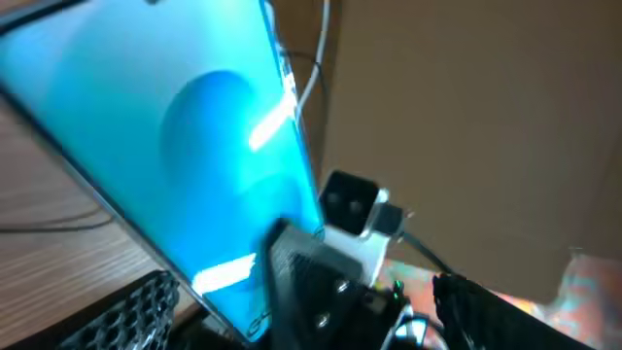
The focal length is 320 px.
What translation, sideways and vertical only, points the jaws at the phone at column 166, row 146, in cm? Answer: left 3.9, then up 4.2
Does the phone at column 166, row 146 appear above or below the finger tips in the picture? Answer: above
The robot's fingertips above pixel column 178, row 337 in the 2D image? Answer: yes
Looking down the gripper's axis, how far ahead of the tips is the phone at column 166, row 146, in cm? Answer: 0.9
